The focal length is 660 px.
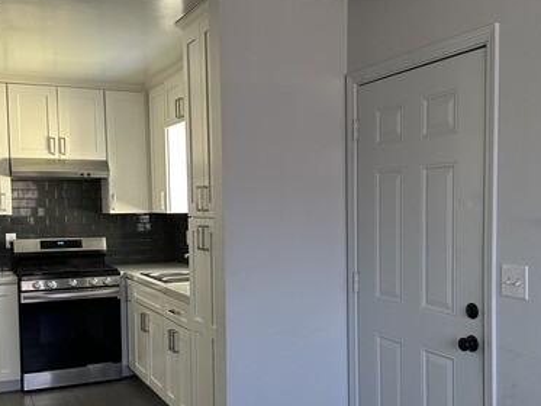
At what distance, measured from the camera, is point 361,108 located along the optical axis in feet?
10.3

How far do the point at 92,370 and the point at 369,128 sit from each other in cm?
317

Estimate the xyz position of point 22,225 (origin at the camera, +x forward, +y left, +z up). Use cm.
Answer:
(550, 206, -19)

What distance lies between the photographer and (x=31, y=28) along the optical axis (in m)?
3.85

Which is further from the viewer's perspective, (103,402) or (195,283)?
(103,402)

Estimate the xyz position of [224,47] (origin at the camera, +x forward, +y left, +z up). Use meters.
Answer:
(3.03, 0.21, 0.70)

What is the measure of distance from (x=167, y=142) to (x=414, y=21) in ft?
8.71

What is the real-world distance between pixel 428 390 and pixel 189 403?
63.2 inches

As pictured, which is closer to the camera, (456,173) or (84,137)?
(456,173)

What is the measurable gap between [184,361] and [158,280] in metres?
0.75

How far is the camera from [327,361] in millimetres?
3201

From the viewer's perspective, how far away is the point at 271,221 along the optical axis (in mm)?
3084

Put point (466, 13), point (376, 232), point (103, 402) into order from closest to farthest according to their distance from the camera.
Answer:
point (466, 13) → point (376, 232) → point (103, 402)

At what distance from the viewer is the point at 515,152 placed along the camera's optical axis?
7.50 ft

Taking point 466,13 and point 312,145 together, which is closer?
point 466,13

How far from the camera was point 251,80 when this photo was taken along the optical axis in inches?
121

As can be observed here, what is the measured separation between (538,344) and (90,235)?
169 inches

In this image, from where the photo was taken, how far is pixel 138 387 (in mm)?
4953

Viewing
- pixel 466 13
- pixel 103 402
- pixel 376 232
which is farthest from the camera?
pixel 103 402

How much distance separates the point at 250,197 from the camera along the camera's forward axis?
3.04 m

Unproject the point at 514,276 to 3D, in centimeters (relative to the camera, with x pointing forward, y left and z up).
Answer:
(228, -85, -26)

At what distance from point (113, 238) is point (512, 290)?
4.13 meters

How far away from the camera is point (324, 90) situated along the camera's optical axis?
10.6ft
